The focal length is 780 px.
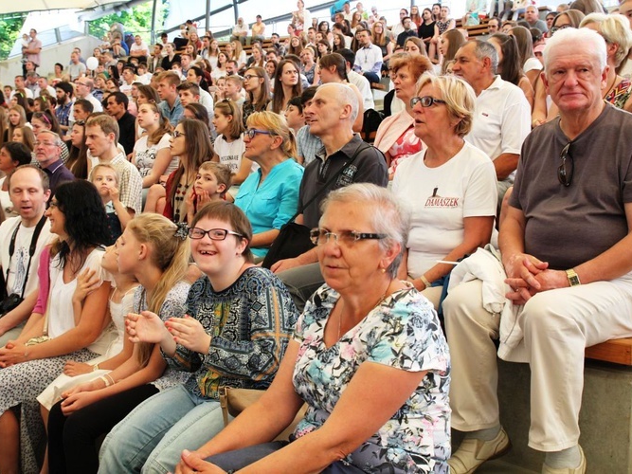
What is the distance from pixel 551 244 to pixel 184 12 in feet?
88.1

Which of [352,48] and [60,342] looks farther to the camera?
[352,48]

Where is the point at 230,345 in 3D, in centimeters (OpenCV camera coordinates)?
(-31, 39, 282)

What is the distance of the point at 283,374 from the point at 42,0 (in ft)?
92.0

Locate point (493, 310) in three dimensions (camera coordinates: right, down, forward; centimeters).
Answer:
(63, 26, 278)

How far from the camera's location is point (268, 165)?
4.82 meters

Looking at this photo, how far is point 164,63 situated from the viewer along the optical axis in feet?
51.8

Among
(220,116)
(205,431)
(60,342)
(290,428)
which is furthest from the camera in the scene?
(220,116)

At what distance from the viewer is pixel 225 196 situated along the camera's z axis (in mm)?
5227

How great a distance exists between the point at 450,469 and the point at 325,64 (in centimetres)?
469

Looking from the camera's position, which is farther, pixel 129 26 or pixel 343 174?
pixel 129 26

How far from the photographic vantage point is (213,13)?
1055 inches

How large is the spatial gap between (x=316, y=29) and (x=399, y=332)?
14652mm

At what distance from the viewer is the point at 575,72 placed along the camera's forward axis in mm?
2740

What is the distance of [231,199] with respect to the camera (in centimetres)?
535

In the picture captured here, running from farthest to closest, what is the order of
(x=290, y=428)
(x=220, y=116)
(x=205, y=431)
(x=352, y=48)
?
(x=352, y=48) → (x=220, y=116) → (x=205, y=431) → (x=290, y=428)

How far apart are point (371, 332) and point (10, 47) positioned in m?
25.6

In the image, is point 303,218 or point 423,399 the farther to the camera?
point 303,218

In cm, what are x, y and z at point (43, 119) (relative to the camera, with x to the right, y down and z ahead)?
(-326, -140, 921)

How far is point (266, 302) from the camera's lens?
2899mm

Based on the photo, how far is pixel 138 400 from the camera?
10.5ft

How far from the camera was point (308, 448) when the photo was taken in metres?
1.98

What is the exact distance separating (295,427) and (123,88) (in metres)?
13.4
